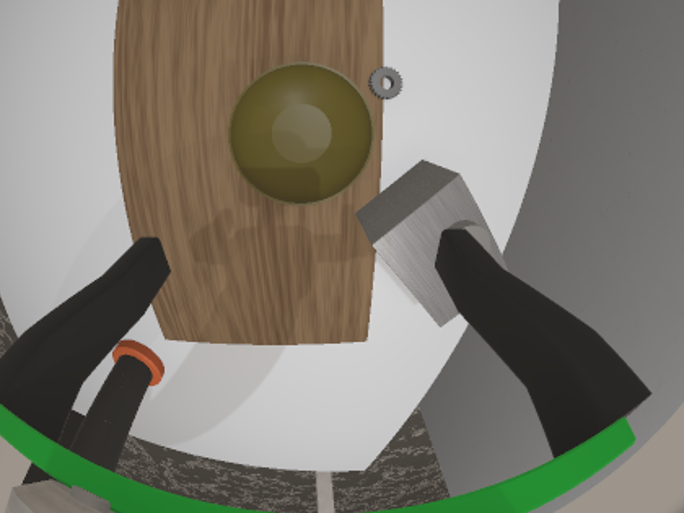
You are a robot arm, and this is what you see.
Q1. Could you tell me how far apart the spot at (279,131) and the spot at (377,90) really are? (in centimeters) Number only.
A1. 9.8

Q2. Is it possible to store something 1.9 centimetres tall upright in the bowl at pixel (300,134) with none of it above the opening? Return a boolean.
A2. true

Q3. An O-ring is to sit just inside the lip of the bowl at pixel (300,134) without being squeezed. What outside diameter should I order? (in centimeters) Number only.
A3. 12.1

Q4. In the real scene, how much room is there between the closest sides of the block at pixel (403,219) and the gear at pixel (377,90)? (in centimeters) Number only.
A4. 7.0

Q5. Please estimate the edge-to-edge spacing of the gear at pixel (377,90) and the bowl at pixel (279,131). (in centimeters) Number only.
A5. 2.1

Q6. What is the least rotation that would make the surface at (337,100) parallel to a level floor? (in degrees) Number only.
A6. 33

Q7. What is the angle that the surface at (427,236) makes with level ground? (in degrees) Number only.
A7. 0

